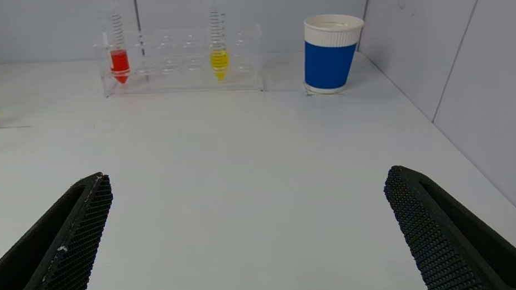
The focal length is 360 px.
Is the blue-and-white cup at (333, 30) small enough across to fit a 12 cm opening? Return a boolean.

true

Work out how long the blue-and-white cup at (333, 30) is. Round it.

11 cm

